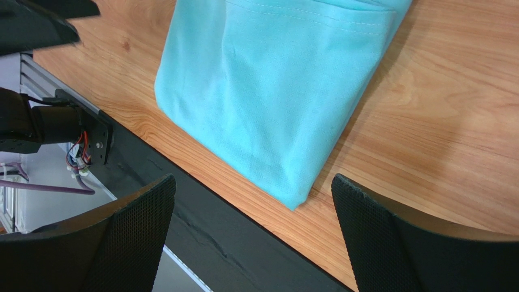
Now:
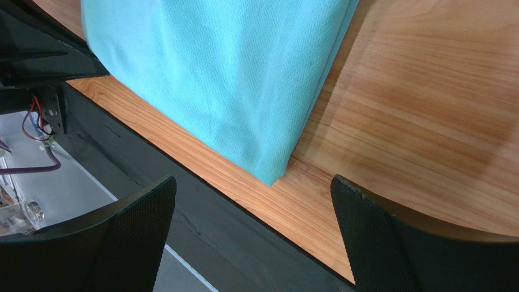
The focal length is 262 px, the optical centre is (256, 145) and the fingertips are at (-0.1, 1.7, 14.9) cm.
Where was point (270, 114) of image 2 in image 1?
[300, 157]
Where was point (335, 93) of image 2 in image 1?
[345, 144]
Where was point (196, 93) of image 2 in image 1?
[243, 139]
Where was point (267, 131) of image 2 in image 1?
[296, 169]
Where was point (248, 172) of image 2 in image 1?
[277, 200]
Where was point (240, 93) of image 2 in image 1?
[278, 142]
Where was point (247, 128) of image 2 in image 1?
[280, 167]
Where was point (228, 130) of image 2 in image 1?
[264, 167]
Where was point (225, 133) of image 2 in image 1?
[262, 169]
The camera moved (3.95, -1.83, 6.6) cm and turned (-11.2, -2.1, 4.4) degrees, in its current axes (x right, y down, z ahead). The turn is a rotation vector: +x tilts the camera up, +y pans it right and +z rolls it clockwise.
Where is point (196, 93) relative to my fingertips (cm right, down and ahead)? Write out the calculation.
In image 1: (243, 139)
Lens distortion: small
Without the rotation = (243, 139) rotated by (11.2, 2.1, -4.4) degrees = (250, 88)
Parallax in x = 250 - 196 = 54 px
Pixels from centre = 250 - 256 = -6 px
Depth = (focal length * move right - pixels from centre * move ahead) / parallax = (262 * 3.95 - (-6) * 6.6) / 54 = (1034.9 - (-39.6)) / 54 = 1074.5 / 54 = 19.9 cm
Right of the camera = (x - centre x) * depth / focal length = (196 - 256) * 19.9 / 262 = -4.6 cm
Down from the camera = (y - centre y) * depth / focal length = (93 - 145) * 19.9 / 262 = -3.9 cm
Offset = (right, down, depth) - fingertips = (-4.6, -3.9, 19.9) - (-0.1, 1.7, 14.9) = (-4.5, -5.6, 5.0) cm
Between the fingers? no
